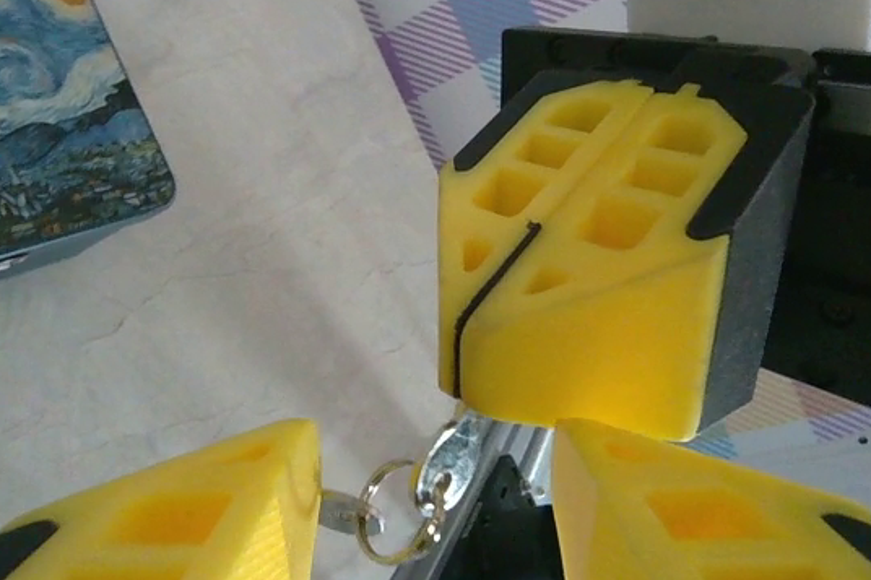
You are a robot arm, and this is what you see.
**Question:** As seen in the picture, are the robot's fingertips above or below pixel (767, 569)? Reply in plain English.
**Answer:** In the picture, the robot's fingertips are above pixel (767, 569).

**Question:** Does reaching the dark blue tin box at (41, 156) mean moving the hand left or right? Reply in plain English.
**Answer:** Left!

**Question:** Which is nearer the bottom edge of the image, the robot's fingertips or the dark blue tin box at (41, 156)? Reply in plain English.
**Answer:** The robot's fingertips are closer to the bottom edge than the dark blue tin box at (41, 156).

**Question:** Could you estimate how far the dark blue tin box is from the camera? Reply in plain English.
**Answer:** Roughly 24.9cm.

